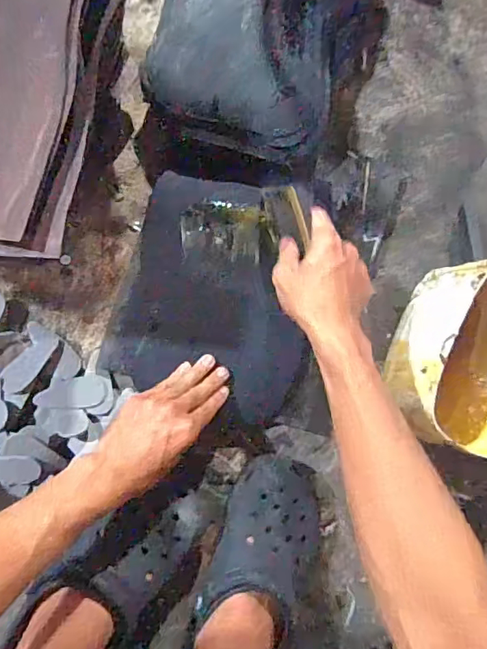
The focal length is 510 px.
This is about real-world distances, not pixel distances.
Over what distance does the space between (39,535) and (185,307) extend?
27.5 cm

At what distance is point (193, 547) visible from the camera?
1.682ft

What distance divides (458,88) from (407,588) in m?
0.57

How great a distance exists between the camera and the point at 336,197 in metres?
0.60

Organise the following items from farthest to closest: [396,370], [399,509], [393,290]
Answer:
[393,290], [396,370], [399,509]

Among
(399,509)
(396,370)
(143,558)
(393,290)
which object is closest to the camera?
(399,509)

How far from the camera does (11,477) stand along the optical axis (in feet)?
1.64

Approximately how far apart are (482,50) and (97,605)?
762 millimetres

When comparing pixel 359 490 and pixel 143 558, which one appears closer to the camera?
pixel 359 490

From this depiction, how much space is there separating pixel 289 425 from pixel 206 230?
0.24 metres

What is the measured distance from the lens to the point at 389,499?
384 mm

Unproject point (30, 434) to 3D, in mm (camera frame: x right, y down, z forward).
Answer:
(-217, 112, 503)

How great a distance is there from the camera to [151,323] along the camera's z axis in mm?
561

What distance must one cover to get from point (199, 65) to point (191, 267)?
0.22 metres

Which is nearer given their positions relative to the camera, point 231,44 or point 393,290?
point 231,44

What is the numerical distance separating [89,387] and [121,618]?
0.22 meters

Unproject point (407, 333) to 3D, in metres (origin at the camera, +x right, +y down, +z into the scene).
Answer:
(0.179, 0.009, 0.574)

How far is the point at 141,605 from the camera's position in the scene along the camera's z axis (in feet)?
1.54

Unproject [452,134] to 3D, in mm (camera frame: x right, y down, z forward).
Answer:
(251, -231, 632)

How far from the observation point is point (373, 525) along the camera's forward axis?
383 millimetres

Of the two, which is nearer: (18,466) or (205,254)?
(18,466)

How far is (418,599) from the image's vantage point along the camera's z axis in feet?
1.17

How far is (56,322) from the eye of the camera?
0.54 metres
